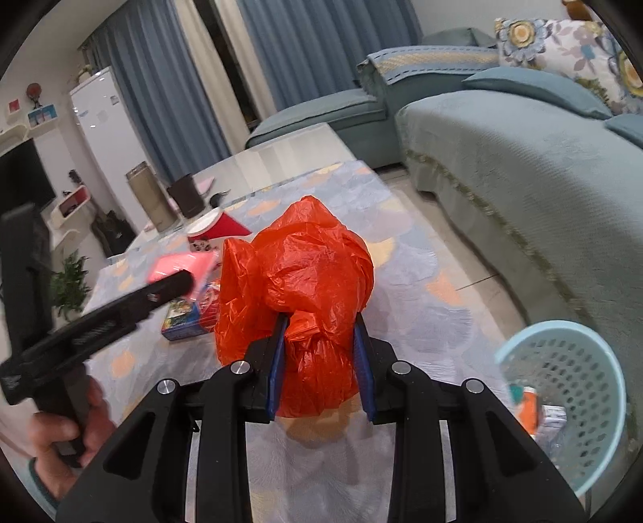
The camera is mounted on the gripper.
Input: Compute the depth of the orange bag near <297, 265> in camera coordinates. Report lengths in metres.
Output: 0.116
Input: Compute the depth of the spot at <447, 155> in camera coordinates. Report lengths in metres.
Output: 0.633
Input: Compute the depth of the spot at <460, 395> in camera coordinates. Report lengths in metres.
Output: 0.064
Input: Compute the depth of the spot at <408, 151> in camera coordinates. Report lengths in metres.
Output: 0.941
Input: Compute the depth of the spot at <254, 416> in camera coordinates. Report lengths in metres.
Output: 0.064
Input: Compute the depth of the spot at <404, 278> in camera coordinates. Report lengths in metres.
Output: 0.199
